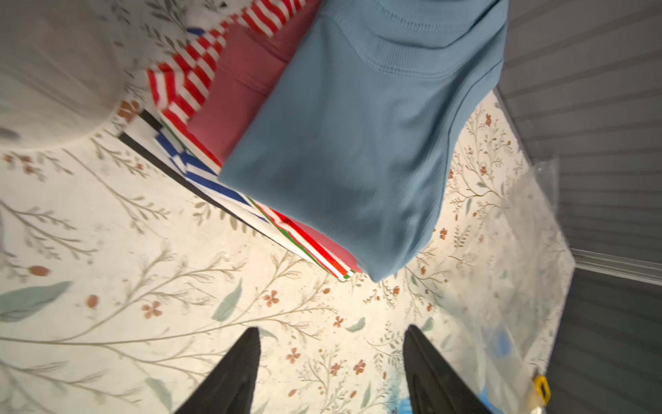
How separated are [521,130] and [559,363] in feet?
1.995

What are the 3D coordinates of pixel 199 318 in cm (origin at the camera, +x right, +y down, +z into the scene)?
(-10.3, 8.2, 18.1)

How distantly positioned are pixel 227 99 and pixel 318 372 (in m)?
0.250

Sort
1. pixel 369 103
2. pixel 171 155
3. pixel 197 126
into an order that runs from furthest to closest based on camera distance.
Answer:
pixel 369 103, pixel 171 155, pixel 197 126

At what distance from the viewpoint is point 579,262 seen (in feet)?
2.252

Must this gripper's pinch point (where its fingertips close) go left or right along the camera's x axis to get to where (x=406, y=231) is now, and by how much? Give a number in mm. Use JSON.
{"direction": "right", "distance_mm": 55}

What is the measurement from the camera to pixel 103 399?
155 mm

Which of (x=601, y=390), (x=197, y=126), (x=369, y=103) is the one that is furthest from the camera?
(x=601, y=390)

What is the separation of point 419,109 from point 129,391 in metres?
0.289

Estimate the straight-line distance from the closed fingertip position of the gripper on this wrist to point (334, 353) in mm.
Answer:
184

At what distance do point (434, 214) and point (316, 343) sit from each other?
0.169m

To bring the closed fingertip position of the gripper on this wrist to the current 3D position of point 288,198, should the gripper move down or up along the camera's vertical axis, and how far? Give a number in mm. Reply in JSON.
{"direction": "up", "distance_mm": 55}

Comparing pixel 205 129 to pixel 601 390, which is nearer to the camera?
pixel 205 129

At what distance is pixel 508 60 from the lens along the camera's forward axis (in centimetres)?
37.3

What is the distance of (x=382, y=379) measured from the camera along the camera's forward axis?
0.292 metres

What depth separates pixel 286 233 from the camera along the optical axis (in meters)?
0.186

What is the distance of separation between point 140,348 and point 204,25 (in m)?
0.211

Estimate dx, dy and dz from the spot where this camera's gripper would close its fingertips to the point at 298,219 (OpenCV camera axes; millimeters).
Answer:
(-21, -43, 52)

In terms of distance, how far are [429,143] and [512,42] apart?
12.58 inches

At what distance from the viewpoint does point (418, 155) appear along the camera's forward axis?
18.1 centimetres

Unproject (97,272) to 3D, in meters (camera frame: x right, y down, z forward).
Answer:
(-0.150, 0.039, 0.149)

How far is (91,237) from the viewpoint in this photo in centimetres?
14.6

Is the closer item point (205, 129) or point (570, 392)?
point (205, 129)

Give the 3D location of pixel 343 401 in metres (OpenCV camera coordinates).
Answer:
(0.014, 0.206, 0.263)

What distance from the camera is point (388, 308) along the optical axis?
288 millimetres

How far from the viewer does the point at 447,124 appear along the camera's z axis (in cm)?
18.2
